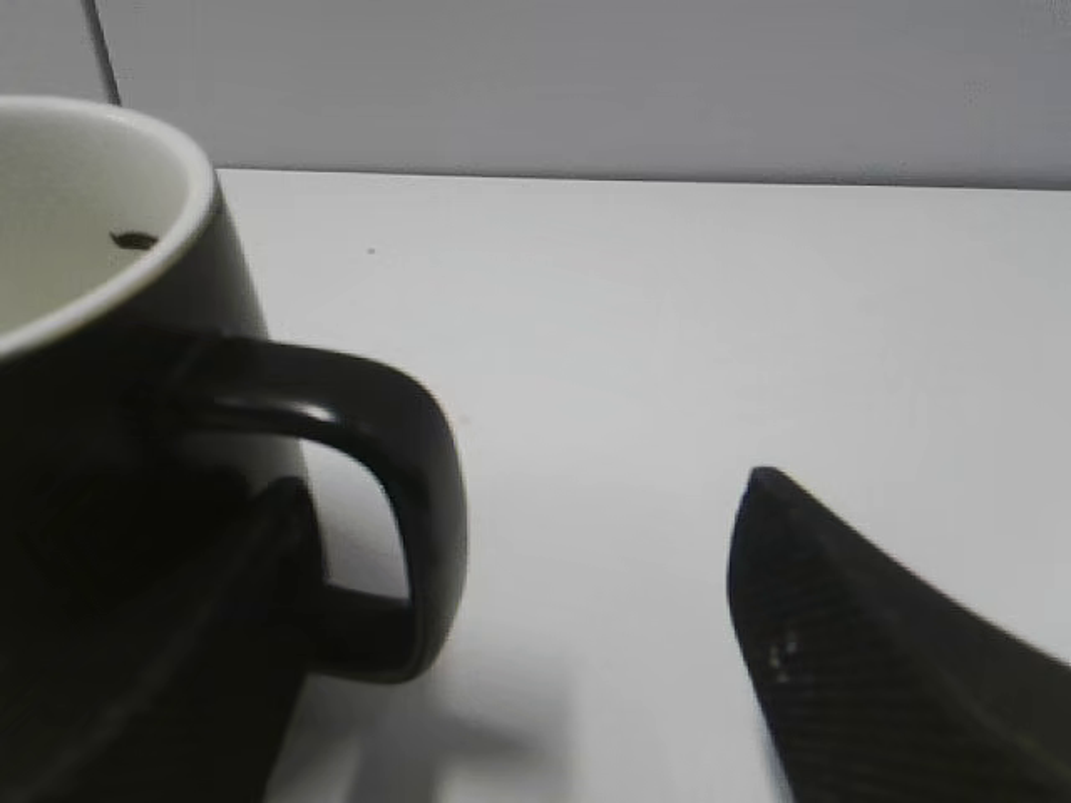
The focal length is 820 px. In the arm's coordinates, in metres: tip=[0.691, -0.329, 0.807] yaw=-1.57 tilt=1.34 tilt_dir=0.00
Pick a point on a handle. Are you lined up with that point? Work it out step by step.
Handle: at (404, 504)
Going straight down, the gripper lands at: (529, 680)
Gap right in the image ≈ -0.015 m
Gap up in the image ≈ -0.015 m (measured parallel to the ground, though from here the point appears above the landing spot)
Image right, in the arm's axes = (cos(yaw), sin(yaw)) = (cos(-1.57), sin(-1.57)) = (0.001, -1.000)
Image up, in the arm's axes = (-sin(yaw), cos(yaw)) = (1.000, 0.001)
Move = gap right × image right + gap up × image up = -0.015 × (0.001, -1.000) + (-0.015) × (1.000, 0.001) = (-0.015, 0.015) m
Goal = tip + move = (0.691, -0.329) + (-0.015, 0.015) = (0.676, -0.314) m
Distance to move = √((-0.015)² + 0.015²) = 0.021 m
Lined up (within 0.02 m)? 0.021 ≥ 0.02, so no
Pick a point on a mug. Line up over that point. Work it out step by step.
Mug: at (101, 385)
Going straight down, the gripper lands at: (529, 680)
Gap right in the image ≈ -0.045 m
Gap up in the image ≈ -0.012 m (measured parallel to the ground, though from here the point appears above the landing spot)
Image right, in the arm's axes = (cos(yaw), sin(yaw)) = (cos(-1.57), sin(-1.57)) = (0.001, -1.000)
Image up, in the arm's axes = (-sin(yaw), cos(yaw)) = (1.000, 0.001)
Move = gap right × image right + gap up × image up = -0.045 × (0.001, -1.000) + (-0.012) × (1.000, 0.001) = (-0.012, 0.045) m
Goal = tip + move = (0.691, -0.329) + (-0.012, 0.045) = (0.679, -0.284) m
Distance to move = √((-0.012)² + 0.045²) = 0.047 m
Lined up already (within 0.02 m)? 0.047 ≥ 0.02, so no
